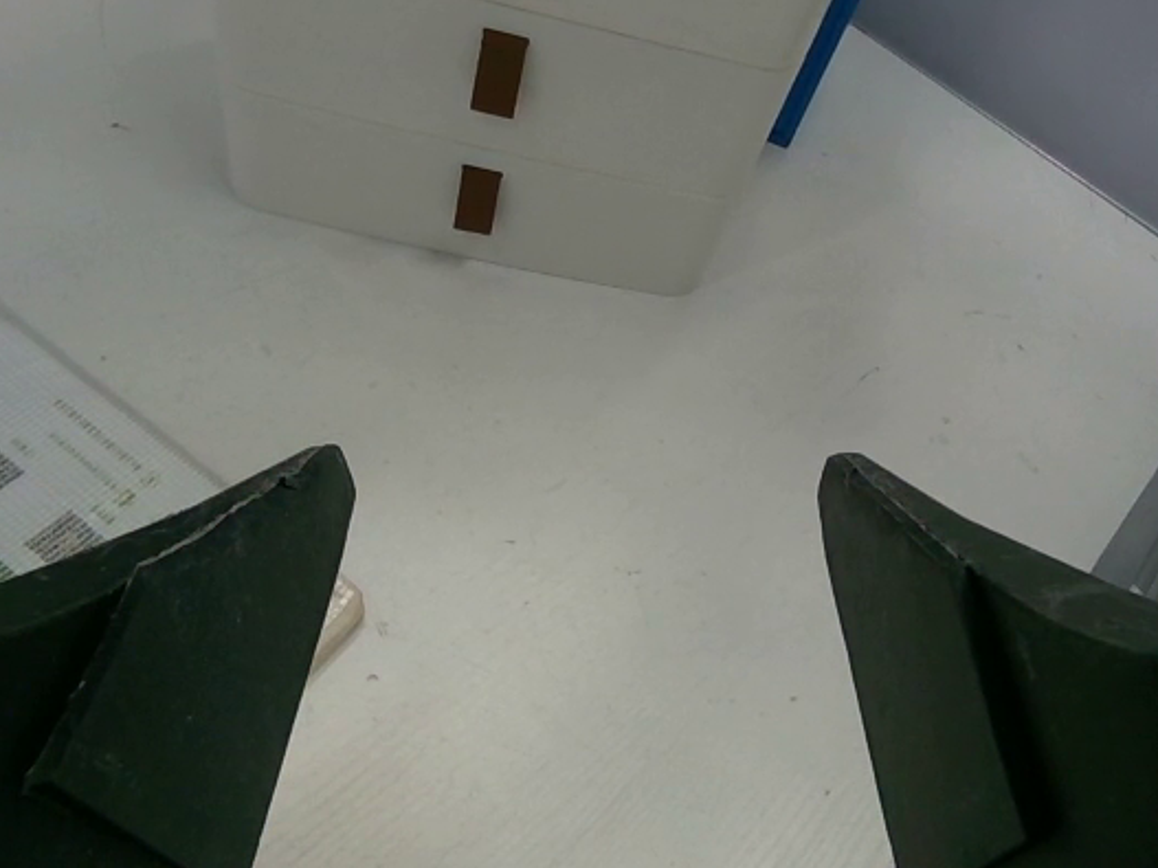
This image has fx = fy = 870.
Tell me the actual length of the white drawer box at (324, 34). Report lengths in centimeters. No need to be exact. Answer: 25
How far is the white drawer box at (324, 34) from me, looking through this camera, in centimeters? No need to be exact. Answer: 38
